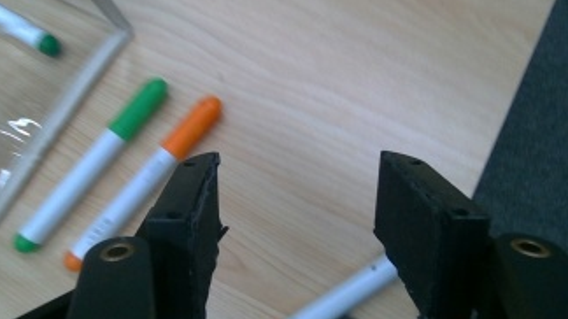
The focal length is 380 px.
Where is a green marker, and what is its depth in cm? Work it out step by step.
Pixel: (125, 125)
Edges: (19, 251), (163, 81)
Apparent size = sqrt((163 - 19)^2 + (251 - 81)^2) = 223 px
True size ≈ 13.6 cm
Distance = focal length * true size / apparent size = 380 * 13.6 / 223 = 23.2 cm
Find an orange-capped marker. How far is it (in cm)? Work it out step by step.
Pixel: (202, 116)
Edges: (68, 267), (218, 101)
Apparent size = sqrt((218 - 68)^2 + (267 - 101)^2) = 224 px
True size ≈ 13.4 cm
Distance = focal length * true size / apparent size = 380 * 13.4 / 224 = 22.7 cm
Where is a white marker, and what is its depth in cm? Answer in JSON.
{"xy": [353, 291], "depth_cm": 21.5}
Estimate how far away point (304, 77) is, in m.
0.265
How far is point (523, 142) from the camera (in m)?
0.923
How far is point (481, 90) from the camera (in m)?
0.259
